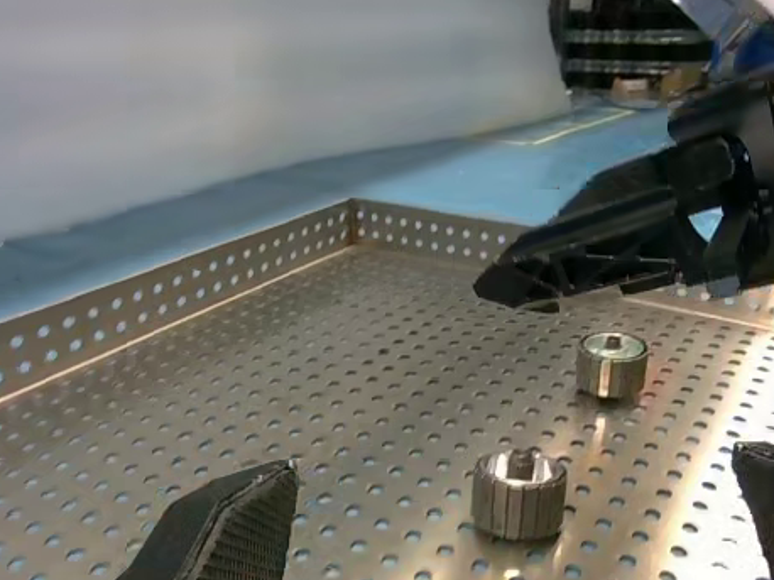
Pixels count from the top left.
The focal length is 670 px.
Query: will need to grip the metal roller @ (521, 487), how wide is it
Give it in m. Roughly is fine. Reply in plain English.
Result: The width of the metal roller @ (521, 487) is 0.03 m.
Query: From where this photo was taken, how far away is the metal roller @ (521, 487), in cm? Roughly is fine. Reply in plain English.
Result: From the viewpoint of this photo, the metal roller @ (521, 487) is 23 cm away.
